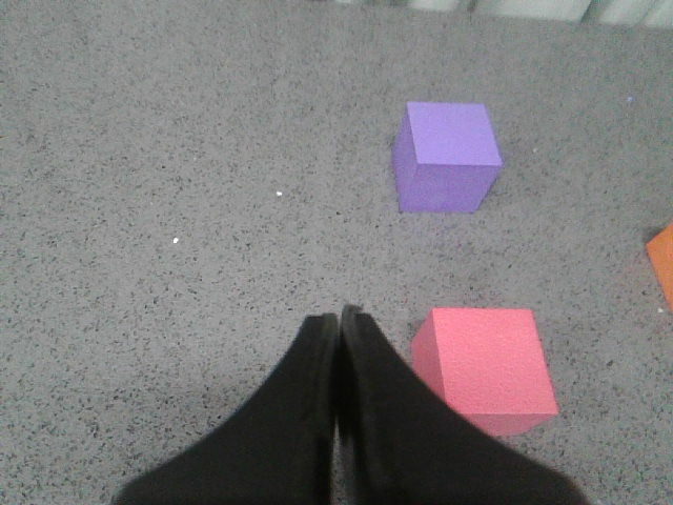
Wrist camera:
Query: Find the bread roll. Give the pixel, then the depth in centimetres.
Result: no bread roll in view
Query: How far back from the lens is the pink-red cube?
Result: around 28.1 cm
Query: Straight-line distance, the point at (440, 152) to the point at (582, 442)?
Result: around 20.5 cm
